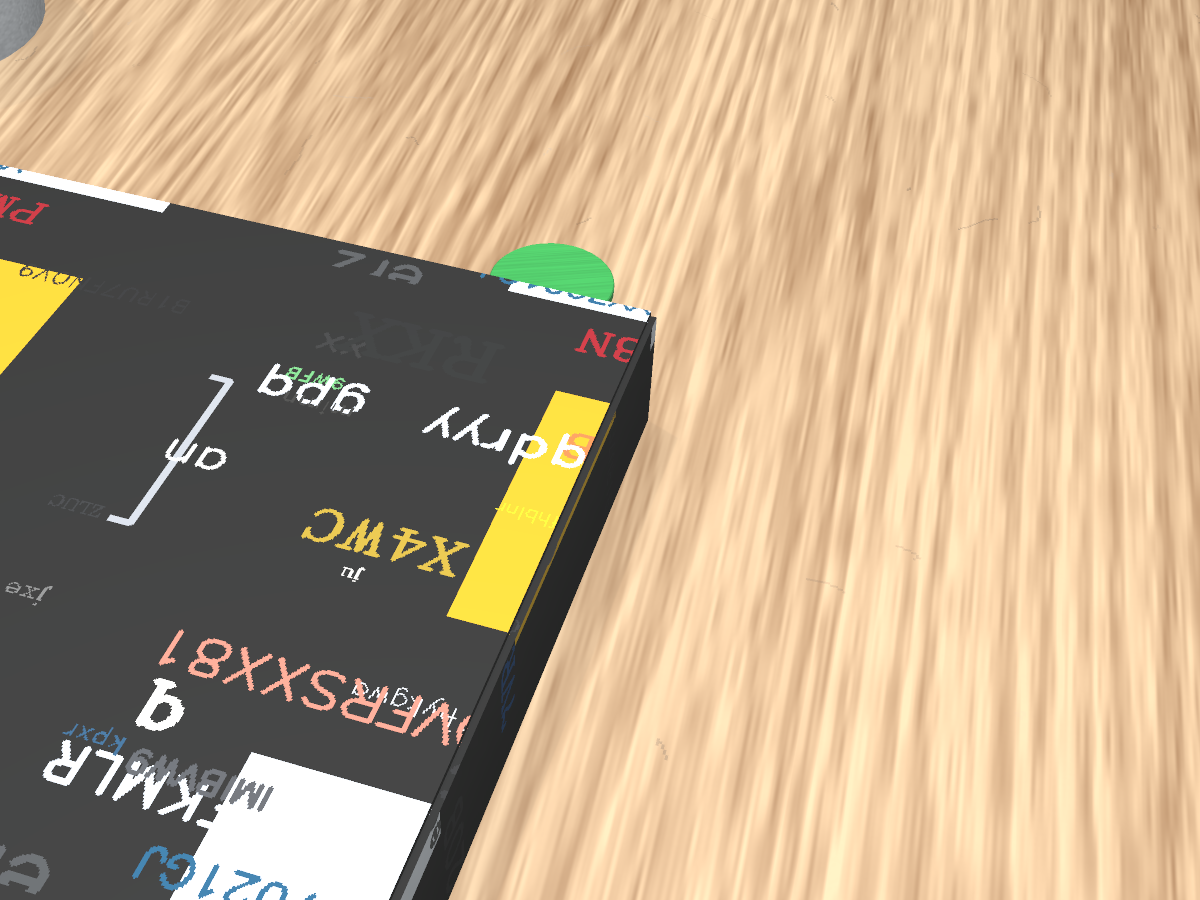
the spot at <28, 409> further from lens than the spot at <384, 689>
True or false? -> True.
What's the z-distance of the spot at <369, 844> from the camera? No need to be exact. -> About 19 cm.
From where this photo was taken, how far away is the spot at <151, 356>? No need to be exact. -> About 24 cm.
